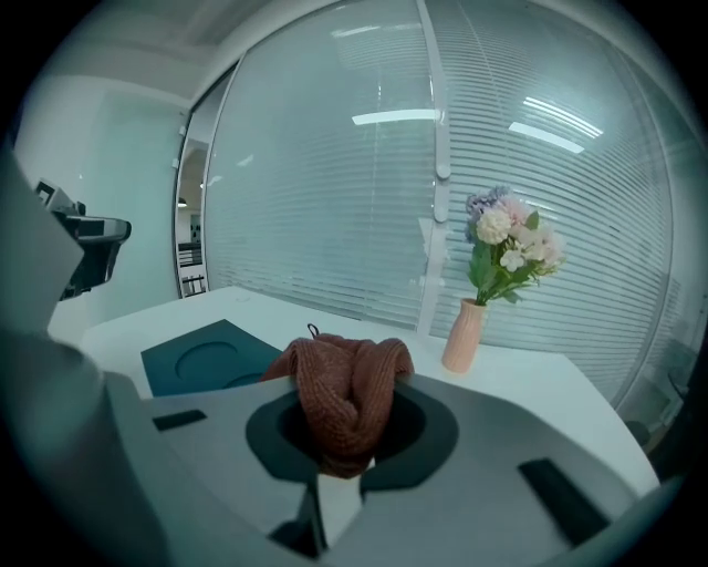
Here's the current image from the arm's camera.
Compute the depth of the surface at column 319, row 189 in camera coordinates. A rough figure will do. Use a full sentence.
The estimated depth of the surface at column 319, row 189 from the camera is 45 cm.
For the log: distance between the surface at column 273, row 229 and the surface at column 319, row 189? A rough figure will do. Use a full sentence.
The surface at column 273, row 229 and the surface at column 319, row 189 sit about 22 cm from each other.
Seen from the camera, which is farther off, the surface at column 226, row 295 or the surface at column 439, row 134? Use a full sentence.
Of the two, the surface at column 226, row 295 and the surface at column 439, row 134, the farther is the surface at column 226, row 295.
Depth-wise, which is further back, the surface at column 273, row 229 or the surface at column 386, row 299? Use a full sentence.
As for the surface at column 273, row 229 and the surface at column 386, row 299, the farther away is the surface at column 273, row 229.
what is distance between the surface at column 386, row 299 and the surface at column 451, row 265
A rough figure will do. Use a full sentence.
The real-world distance between the surface at column 386, row 299 and the surface at column 451, row 265 is approximately 18 cm.
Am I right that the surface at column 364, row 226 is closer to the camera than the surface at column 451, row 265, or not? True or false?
false
